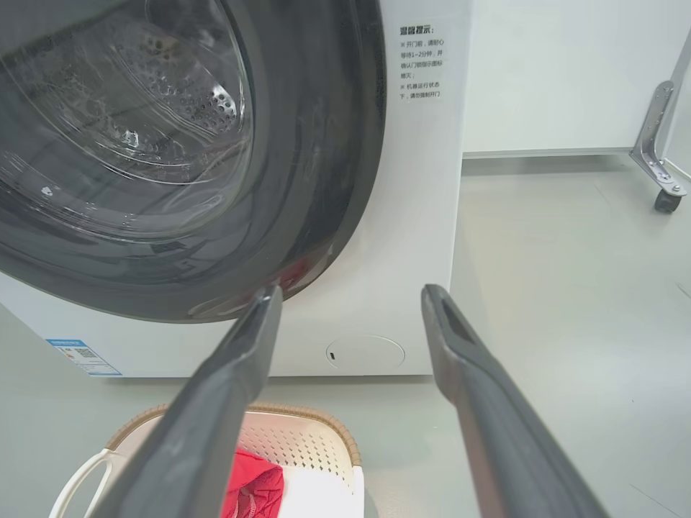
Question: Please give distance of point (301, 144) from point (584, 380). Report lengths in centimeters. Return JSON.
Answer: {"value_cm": 53.2}

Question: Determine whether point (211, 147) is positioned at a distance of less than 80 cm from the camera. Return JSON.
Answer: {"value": true}

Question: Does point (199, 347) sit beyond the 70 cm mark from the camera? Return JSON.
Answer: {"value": false}

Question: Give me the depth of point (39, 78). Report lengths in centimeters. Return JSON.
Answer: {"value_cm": 33.6}

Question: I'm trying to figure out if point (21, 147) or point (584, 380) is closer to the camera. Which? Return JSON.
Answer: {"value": "point (21, 147)"}

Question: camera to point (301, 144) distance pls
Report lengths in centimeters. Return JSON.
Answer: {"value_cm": 28.9}

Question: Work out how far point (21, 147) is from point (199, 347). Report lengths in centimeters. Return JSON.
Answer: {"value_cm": 30.1}

